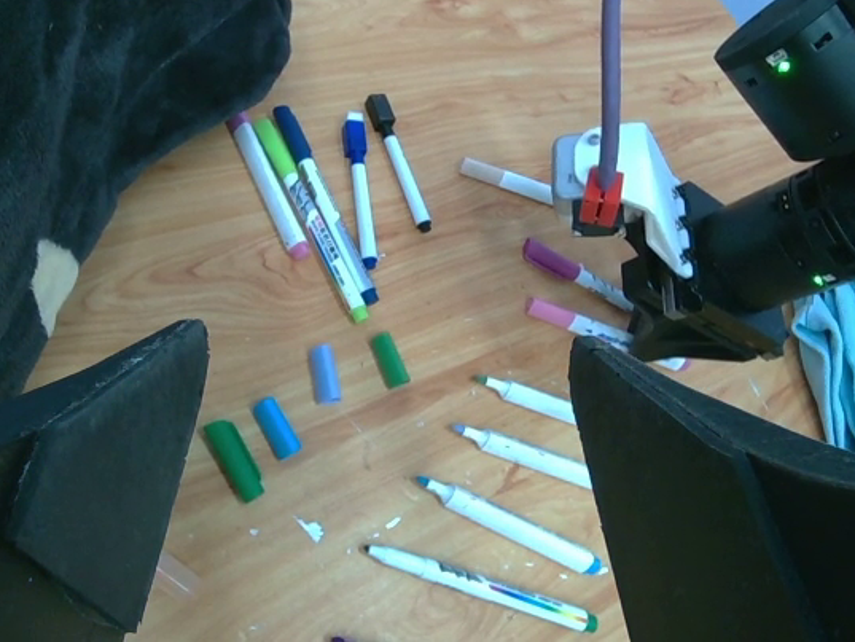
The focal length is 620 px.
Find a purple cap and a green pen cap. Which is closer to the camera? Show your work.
Purple cap: pixel (320, 359), depth ≈ 33.4 cm
Green pen cap: pixel (268, 133), depth ≈ 38.7 cm
Compare the depths: 33.4 < 38.7
Answer: purple cap
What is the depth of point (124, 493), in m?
0.10
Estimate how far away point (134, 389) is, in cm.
10.8
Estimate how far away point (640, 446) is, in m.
0.10
